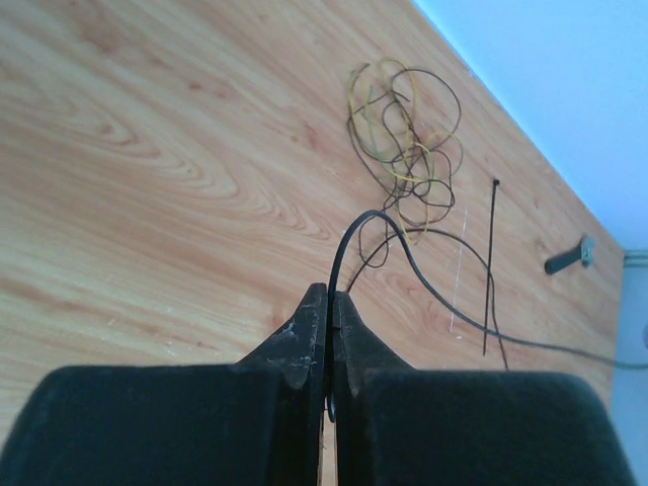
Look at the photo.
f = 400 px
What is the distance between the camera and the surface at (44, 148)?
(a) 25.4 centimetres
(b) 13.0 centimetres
(a) 25.4 centimetres
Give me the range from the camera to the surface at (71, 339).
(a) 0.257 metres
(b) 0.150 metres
(a) 0.257 metres
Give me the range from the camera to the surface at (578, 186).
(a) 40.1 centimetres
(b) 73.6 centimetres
(b) 73.6 centimetres
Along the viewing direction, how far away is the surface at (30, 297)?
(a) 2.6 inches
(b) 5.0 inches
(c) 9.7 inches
(c) 9.7 inches
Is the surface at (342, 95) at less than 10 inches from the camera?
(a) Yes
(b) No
(b) No
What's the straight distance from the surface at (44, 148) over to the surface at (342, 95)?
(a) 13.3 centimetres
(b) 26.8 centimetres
(b) 26.8 centimetres
